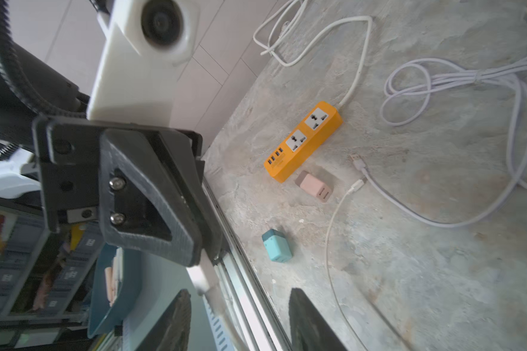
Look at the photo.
From the wrist camera view, is the pink charger cube on the gripper's left side? Reply YES or NO. NO.
How far ahead of your fingertips is the orange power strip, counting only the way the gripper faces? Something like 30.8 centimeters.
if the hand moves 10 centimeters straight ahead, does it still fall short of the pink charger cube
Reply YES or NO. YES.
Is the orange power strip leftward or rightward of the gripper? Looks like right.
